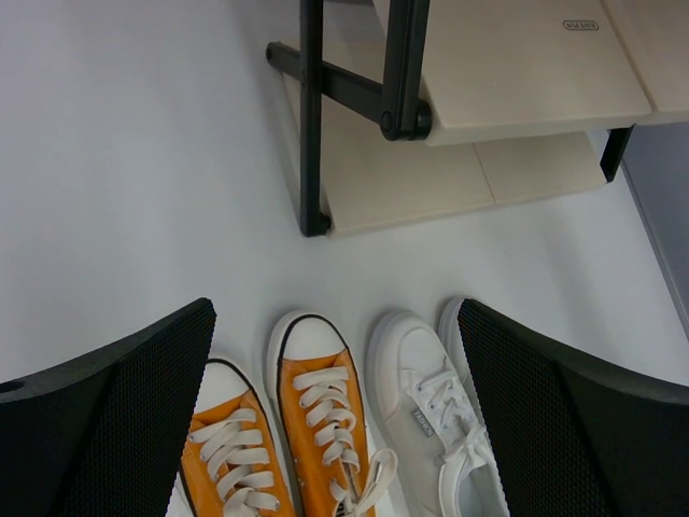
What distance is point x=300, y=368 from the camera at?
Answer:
381 millimetres
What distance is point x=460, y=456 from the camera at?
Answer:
381 millimetres
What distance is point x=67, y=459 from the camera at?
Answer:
73 millimetres
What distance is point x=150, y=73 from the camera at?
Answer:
452 millimetres
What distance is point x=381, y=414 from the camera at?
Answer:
423 millimetres
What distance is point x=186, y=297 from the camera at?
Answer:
404 millimetres
